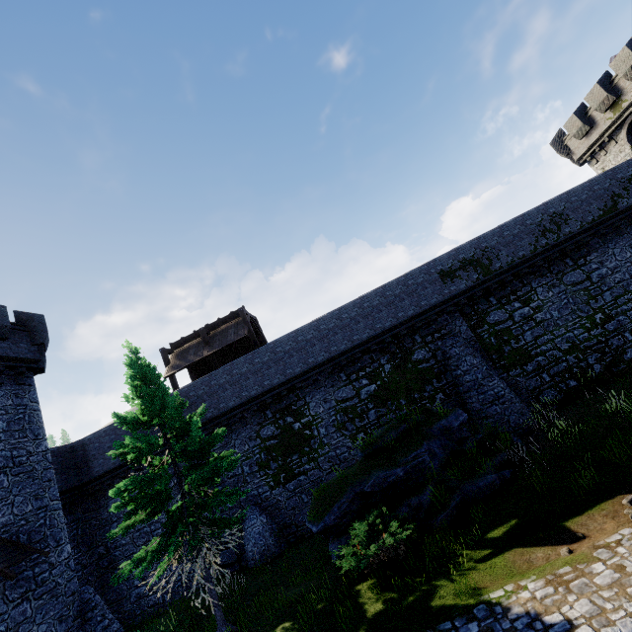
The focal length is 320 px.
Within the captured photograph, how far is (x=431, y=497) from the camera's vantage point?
439 inches

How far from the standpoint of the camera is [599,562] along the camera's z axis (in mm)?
6367

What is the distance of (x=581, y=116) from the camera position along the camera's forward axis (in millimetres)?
24734

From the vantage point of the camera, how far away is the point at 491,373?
665 inches

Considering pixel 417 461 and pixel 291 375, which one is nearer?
pixel 417 461

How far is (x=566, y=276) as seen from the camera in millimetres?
18516

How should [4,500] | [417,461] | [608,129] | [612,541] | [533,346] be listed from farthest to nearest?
[608,129], [533,346], [4,500], [417,461], [612,541]

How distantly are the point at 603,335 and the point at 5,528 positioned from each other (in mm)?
29817

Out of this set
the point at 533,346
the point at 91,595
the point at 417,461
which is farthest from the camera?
the point at 533,346

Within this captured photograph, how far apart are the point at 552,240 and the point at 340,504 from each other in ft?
61.1

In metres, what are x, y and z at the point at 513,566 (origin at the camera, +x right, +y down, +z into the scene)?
(4.79, 6.05, 7.64)

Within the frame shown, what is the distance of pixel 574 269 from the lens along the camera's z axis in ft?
60.9

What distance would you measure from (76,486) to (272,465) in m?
11.8

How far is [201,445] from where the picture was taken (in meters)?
11.8

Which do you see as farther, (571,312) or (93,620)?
(571,312)

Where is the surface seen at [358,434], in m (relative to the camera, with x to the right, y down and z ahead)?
(2.46, 6.76, 18.09)

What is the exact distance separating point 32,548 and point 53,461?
6844 millimetres

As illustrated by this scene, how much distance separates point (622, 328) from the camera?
17.5 metres

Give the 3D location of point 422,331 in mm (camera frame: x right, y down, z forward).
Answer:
(6315, 910, 18797)

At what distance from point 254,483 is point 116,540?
8938 mm

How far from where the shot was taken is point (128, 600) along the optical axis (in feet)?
58.2

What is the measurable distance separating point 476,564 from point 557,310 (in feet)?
50.5

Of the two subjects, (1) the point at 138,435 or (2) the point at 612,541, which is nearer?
(2) the point at 612,541
